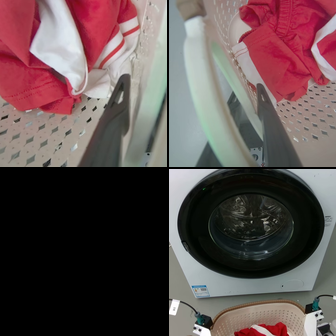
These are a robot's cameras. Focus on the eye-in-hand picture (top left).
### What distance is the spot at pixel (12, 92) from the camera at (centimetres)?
17.3 cm

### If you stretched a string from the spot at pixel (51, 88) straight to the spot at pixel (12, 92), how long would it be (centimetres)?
3.1 cm

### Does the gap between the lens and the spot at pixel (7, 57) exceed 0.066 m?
yep

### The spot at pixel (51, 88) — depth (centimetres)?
16.9 cm

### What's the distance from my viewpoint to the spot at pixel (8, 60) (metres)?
0.164 m

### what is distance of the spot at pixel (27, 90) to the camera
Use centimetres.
17.2 cm

